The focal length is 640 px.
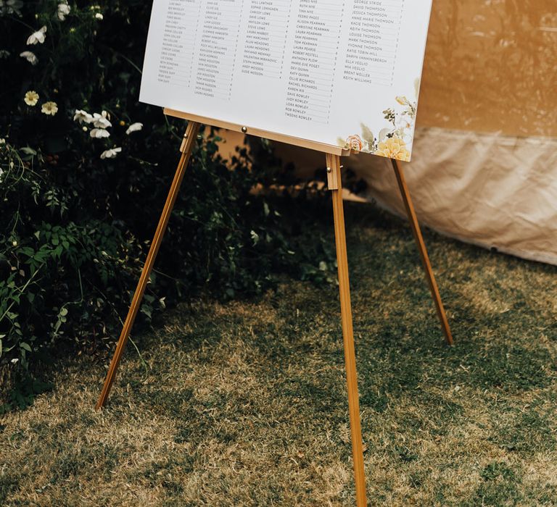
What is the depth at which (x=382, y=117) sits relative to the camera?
1.46m

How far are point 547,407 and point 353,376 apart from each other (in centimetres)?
89

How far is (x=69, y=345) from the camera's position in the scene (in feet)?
7.46

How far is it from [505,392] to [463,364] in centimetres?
18

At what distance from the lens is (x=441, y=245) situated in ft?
10.1

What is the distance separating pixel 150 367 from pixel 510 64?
194 centimetres

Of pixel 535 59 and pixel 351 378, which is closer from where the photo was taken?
pixel 351 378

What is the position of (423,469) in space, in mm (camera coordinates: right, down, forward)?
(401, 600, 1770)

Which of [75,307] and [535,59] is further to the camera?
[535,59]

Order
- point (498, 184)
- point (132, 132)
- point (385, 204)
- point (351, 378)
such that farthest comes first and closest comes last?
point (385, 204), point (498, 184), point (132, 132), point (351, 378)

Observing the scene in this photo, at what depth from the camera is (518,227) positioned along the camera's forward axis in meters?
2.88

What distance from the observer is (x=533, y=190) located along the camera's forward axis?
9.15 ft

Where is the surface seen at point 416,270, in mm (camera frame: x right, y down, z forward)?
(622, 77, 2873)

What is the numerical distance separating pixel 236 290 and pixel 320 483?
3.58 ft

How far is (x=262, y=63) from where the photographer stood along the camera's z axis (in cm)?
164

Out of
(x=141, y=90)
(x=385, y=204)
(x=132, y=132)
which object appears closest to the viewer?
(x=141, y=90)

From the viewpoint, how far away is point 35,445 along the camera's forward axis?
1866 millimetres

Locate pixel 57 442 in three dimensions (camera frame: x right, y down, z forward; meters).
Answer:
(-0.65, 0.56, 1.87)

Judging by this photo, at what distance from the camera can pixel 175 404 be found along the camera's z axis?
2.03m

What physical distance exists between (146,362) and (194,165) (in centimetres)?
84

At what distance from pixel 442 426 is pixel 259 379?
0.61 m

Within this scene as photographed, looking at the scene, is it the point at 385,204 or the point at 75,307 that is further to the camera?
the point at 385,204

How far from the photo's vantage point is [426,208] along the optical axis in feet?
10.3
